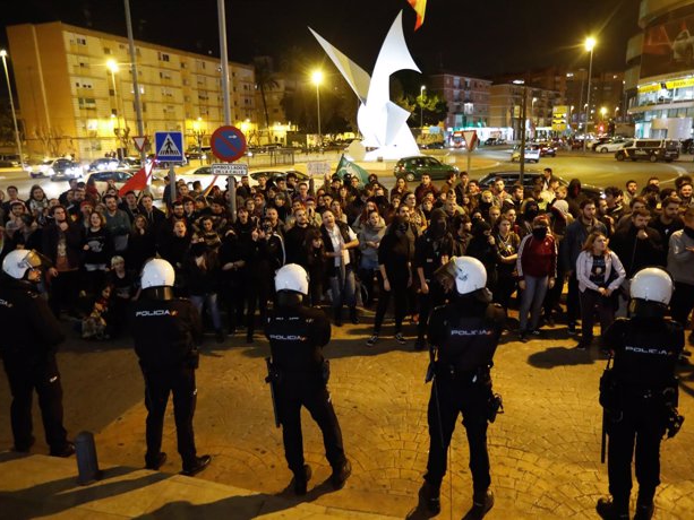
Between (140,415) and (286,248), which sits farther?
(286,248)

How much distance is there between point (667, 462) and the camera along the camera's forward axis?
168 inches

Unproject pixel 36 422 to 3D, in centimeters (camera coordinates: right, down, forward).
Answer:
(-319, 167, 512)

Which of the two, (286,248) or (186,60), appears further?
(186,60)

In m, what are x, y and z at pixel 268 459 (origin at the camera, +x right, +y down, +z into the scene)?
(-0.68, 1.75, 4.41)

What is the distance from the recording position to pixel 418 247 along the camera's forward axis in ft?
21.9

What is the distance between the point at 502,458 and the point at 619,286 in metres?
3.01

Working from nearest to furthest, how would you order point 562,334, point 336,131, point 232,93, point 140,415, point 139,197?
point 140,415, point 562,334, point 139,197, point 336,131, point 232,93

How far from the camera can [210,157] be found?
38.5m

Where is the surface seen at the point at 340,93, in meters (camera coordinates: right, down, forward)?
(-0.85, -20.28, 61.37)

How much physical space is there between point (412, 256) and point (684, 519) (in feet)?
13.0

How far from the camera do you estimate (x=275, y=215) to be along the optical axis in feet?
23.6

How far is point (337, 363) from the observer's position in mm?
6206

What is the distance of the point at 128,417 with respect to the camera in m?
5.13

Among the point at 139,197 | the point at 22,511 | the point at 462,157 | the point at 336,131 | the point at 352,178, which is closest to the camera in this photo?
the point at 22,511

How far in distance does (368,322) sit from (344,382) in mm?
2012

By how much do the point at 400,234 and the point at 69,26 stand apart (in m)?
61.2

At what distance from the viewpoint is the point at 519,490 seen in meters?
3.96

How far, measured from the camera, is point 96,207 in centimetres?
870

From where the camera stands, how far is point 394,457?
4.39 m

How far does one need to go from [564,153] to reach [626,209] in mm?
48633

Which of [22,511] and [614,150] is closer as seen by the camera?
[22,511]

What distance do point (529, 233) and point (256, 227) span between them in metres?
3.91
